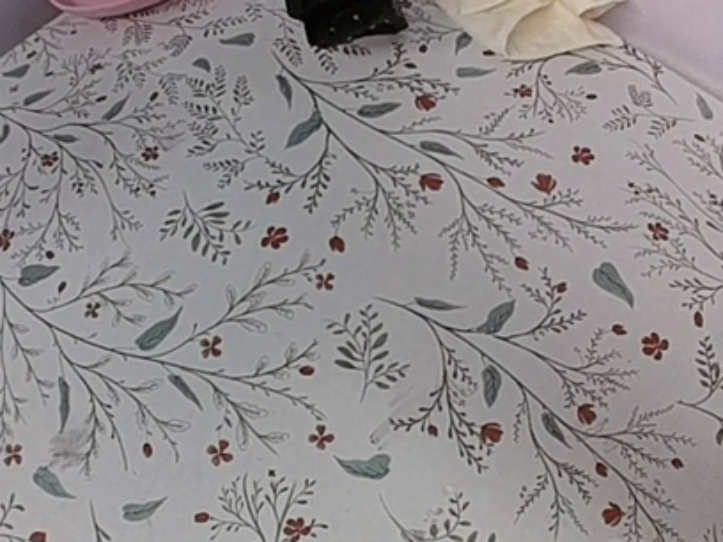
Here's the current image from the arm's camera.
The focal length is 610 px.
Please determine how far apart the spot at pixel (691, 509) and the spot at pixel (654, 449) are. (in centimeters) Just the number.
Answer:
3.9
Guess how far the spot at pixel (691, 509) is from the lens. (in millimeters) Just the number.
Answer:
267
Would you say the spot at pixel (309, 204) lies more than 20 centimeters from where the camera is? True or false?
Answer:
True.
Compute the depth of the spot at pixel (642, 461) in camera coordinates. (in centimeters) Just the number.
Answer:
28.3
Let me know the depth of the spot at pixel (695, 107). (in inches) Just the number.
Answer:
16.1
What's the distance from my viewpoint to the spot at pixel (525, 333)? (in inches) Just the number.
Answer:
12.8
